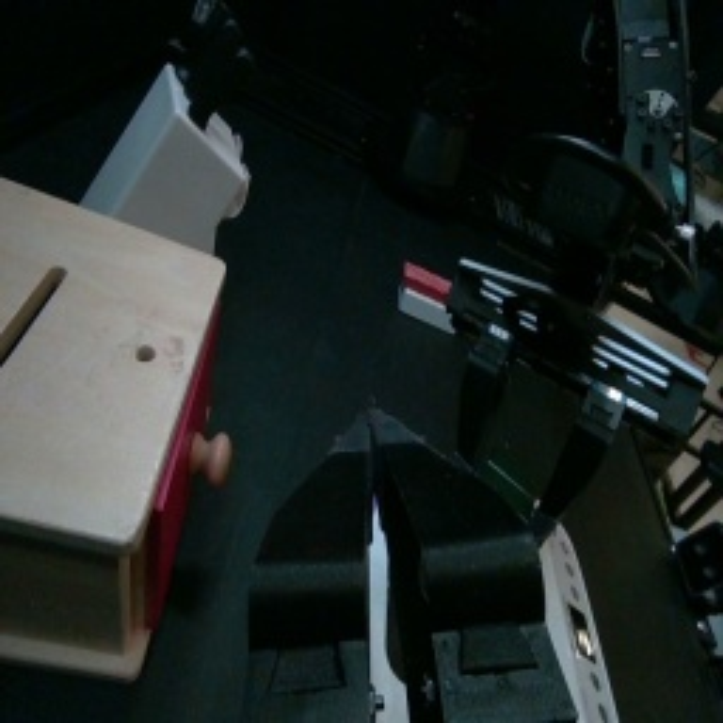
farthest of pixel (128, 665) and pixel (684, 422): pixel (684, 422)
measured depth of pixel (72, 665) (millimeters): 200
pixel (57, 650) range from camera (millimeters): 200
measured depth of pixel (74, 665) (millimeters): 200
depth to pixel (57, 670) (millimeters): 201
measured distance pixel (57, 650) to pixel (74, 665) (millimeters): 9
